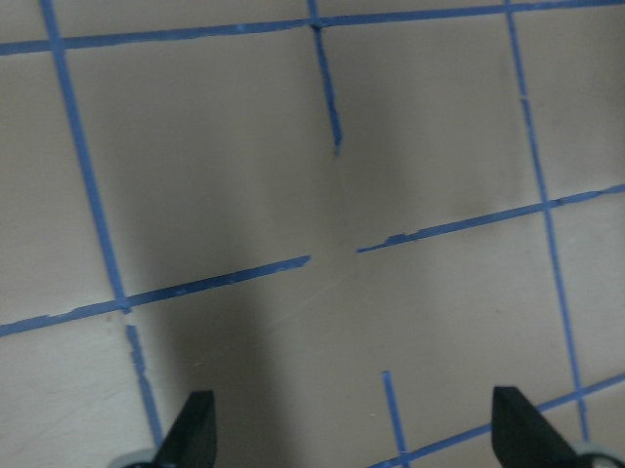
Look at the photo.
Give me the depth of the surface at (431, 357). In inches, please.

20.2 inches.

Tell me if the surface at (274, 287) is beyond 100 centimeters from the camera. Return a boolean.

False

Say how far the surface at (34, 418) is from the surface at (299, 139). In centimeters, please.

35.9 centimeters.

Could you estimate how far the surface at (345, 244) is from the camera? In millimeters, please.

482 millimeters.

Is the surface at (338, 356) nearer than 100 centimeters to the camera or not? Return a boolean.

True

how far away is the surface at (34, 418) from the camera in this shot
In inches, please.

16.0 inches.

